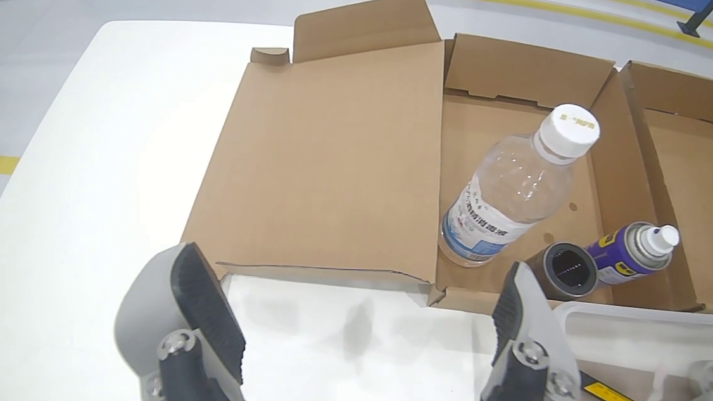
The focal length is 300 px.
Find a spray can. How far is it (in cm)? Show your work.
Location: (637, 251)
Opposite edges: (626, 225), (646, 275)
Apparent size = √((646 − 626)² + (275 − 225)²) = 54 px
Physical size ≈ 4.3 cm
Distance from the camera = focal length × physical size / apparent size = 300 × 4.3 / 54 = 23.9 cm
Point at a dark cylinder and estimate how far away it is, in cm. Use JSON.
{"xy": [563, 269], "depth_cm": 27.2}
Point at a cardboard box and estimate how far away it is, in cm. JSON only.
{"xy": [679, 156], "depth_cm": 38.6}
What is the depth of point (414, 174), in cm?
29.9
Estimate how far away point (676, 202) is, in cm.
36.1
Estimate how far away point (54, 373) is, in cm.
28.3
